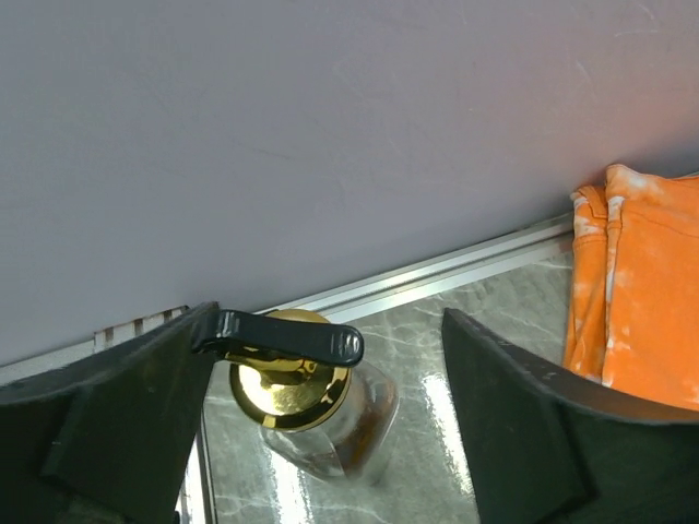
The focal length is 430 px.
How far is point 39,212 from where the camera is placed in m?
0.261

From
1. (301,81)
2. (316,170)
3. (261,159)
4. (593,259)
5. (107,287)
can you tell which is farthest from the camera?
(593,259)

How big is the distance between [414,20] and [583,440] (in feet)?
0.727

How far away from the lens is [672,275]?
35.7 centimetres

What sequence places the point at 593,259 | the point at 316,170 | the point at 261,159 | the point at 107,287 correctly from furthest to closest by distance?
the point at 593,259, the point at 107,287, the point at 316,170, the point at 261,159

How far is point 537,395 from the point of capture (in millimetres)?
76

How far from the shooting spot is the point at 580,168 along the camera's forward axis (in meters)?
0.397

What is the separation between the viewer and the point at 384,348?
387 millimetres

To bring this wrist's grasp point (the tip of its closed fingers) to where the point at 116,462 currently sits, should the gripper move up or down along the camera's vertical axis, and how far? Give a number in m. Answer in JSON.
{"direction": "down", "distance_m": 0.022}

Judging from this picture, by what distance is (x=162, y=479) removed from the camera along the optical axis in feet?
0.346

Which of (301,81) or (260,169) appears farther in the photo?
(260,169)

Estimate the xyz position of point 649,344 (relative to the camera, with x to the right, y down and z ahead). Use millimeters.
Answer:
(233, 62, 328)

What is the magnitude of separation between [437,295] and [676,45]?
0.257 metres

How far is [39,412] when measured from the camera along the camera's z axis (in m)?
0.064

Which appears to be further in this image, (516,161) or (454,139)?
(516,161)

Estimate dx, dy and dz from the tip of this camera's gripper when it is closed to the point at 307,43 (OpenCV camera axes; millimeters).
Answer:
(-15, -130, 66)

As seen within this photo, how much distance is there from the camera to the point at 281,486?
0.344m

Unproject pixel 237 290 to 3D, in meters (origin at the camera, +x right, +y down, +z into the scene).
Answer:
(-0.106, 0.025, 0.410)

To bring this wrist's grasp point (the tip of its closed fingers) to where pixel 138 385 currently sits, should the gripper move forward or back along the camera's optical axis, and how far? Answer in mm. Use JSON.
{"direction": "back", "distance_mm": 56}

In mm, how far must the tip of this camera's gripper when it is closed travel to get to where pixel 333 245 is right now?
241

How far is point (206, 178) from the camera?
10.83 inches

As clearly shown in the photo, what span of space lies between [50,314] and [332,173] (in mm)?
271

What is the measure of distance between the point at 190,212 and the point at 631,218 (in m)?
0.370

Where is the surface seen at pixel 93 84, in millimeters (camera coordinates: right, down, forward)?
(-122, -86, 203)

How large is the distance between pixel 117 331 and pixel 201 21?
0.323 m

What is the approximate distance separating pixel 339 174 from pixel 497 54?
126mm

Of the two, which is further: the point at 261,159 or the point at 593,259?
the point at 593,259
